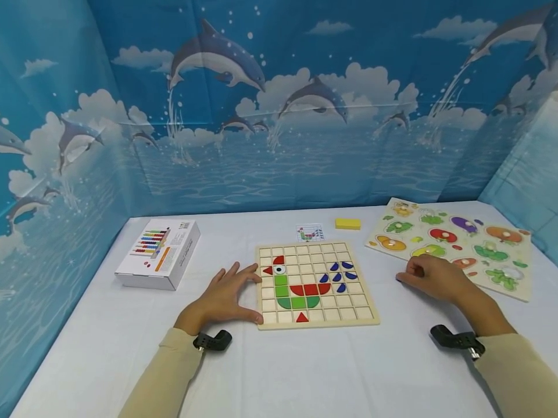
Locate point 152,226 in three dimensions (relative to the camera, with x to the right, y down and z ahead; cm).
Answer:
(-32.3, 5.1, 67.7)

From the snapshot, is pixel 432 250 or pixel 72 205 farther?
pixel 432 250

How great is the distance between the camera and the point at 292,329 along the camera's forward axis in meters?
0.517

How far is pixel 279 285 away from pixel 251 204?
31.3 centimetres

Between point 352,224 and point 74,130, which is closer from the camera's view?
point 74,130

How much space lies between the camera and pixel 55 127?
0.445 meters

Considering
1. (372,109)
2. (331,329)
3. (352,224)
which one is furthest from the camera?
(352,224)

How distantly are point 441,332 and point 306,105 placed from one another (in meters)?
0.536

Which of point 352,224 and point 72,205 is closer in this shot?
point 72,205

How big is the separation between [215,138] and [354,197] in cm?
43.5

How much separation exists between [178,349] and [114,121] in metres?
0.541

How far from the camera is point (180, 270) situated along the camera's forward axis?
62.1cm

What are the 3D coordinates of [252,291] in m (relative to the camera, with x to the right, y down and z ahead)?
(-0.058, 0.196, 0.583)

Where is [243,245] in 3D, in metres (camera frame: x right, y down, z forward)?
(-0.092, 0.102, 0.694)

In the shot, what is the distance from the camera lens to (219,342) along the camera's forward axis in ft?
1.555

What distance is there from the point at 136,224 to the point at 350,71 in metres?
0.694

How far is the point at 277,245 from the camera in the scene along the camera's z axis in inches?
27.05

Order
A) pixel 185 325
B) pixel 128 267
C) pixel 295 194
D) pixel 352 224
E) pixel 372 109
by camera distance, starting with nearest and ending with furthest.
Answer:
pixel 185 325 → pixel 128 267 → pixel 372 109 → pixel 352 224 → pixel 295 194

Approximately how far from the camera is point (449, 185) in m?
0.787

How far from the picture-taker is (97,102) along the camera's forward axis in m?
0.547

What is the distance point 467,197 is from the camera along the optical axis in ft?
2.731

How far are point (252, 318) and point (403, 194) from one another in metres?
0.547

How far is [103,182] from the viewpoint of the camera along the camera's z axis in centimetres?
61.3
